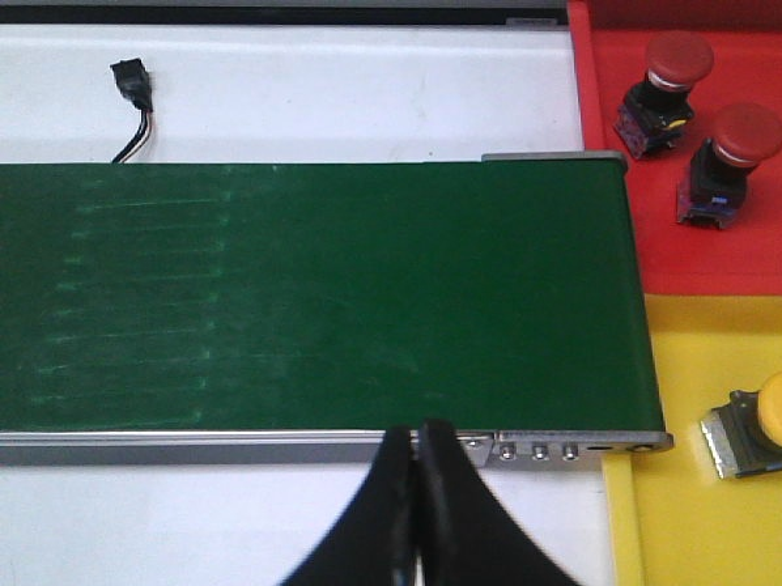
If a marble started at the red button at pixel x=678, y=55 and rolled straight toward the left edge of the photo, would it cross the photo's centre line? yes
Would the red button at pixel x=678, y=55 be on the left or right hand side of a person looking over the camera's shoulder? right
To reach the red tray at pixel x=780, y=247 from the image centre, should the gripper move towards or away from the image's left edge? away from
